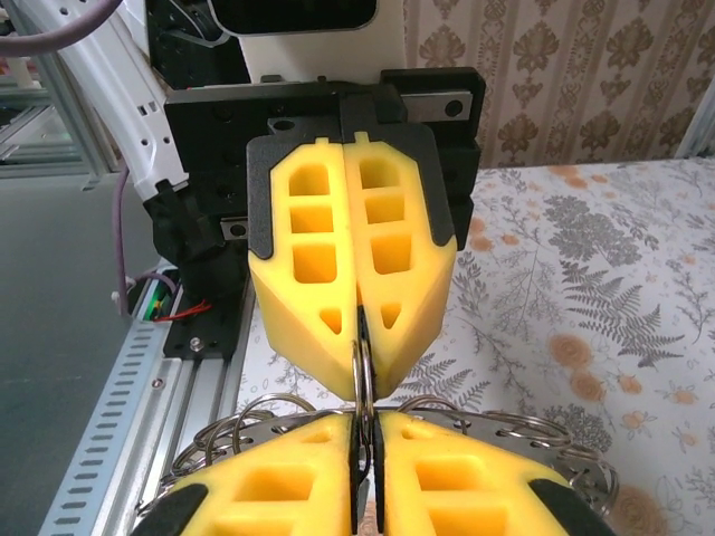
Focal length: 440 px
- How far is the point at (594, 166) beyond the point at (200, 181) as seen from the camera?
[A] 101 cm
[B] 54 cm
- [B]
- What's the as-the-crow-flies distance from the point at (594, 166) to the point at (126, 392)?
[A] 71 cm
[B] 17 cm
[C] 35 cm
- [A]
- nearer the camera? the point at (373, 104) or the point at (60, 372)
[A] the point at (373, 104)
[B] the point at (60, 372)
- [A]
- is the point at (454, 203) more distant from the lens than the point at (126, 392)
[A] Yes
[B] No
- [B]
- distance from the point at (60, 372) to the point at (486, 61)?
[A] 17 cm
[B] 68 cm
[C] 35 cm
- [B]
